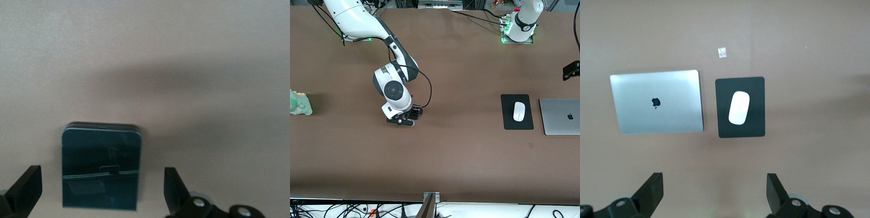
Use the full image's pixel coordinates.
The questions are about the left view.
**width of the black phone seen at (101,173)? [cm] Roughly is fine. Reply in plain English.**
7 centimetres or so.

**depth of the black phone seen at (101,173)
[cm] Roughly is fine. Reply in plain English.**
About 19 centimetres from the camera.

